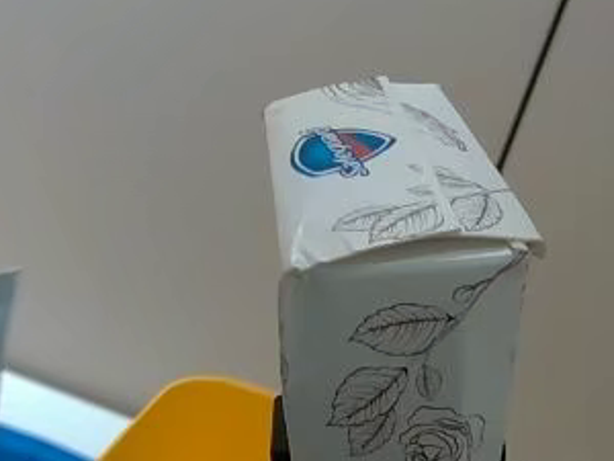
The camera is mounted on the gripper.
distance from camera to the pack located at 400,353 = 11 cm
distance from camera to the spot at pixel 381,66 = 46 cm
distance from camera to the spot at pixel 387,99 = 15 cm
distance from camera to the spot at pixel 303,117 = 15 cm
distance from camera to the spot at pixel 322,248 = 11 cm
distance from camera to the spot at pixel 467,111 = 45 cm
